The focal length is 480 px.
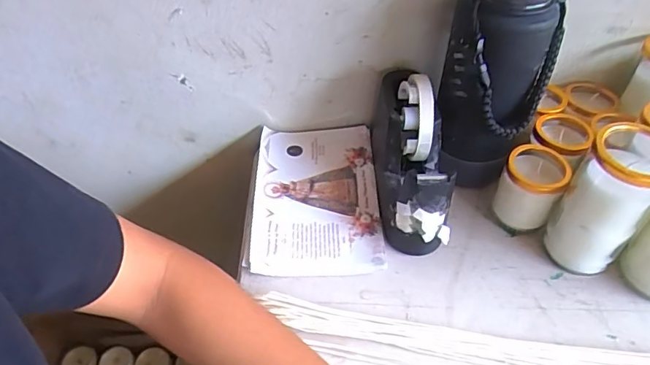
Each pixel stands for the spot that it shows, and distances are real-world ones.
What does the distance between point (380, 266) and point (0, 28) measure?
19.24 inches

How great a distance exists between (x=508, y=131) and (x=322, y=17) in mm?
239

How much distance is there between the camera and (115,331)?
1012mm

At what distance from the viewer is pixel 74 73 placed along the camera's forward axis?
0.57m

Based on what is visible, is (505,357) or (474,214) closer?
(505,357)

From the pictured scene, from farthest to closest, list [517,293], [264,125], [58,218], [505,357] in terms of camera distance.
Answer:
[264,125] > [517,293] > [505,357] > [58,218]

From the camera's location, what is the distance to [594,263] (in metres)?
0.47

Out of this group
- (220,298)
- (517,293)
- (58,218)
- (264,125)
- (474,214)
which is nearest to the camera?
(58,218)

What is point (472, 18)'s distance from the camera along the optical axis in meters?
0.44

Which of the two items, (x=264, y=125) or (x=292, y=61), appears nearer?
(x=292, y=61)

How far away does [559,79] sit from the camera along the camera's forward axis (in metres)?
0.60

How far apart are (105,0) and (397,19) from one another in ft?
1.04

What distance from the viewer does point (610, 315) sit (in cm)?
45.5

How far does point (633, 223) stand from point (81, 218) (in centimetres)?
44.0

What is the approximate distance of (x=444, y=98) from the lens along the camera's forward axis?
526mm

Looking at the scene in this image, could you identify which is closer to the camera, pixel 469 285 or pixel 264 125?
pixel 469 285

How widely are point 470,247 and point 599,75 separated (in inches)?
11.60

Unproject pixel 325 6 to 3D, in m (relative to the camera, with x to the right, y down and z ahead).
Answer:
(0.000, -0.196, 0.535)

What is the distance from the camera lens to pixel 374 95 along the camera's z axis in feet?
1.97

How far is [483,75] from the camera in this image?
44.8 cm

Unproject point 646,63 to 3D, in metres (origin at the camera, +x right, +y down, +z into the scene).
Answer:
(0.365, -0.135, 0.544)

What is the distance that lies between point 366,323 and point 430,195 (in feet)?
0.43

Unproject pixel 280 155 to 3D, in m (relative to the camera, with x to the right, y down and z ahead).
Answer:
(-0.055, -0.034, 0.600)
